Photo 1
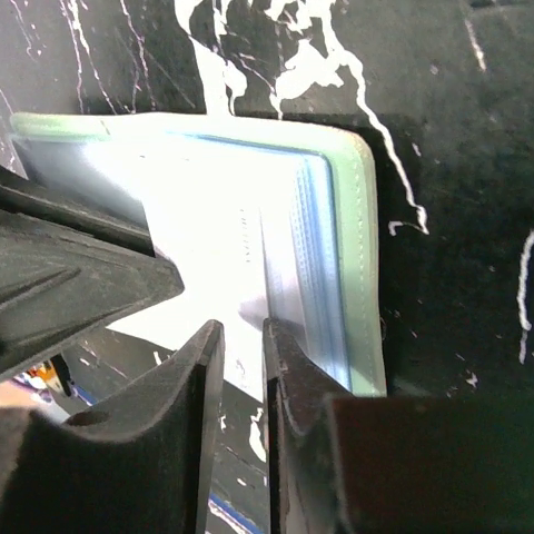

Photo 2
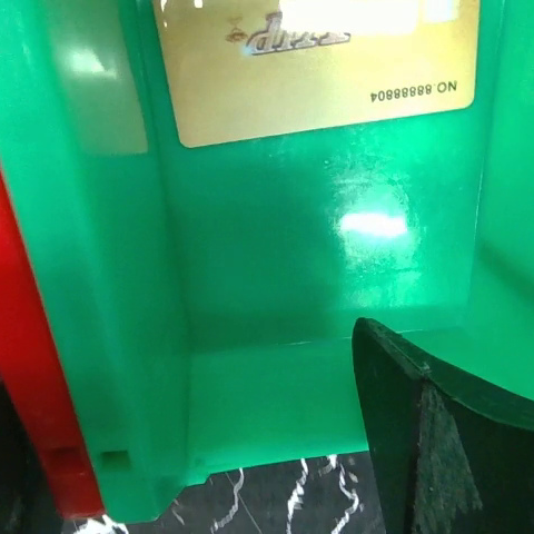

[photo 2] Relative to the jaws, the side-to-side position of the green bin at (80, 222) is 2.0 cm left.
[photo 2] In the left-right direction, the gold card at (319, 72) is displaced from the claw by 2.7 cm right.
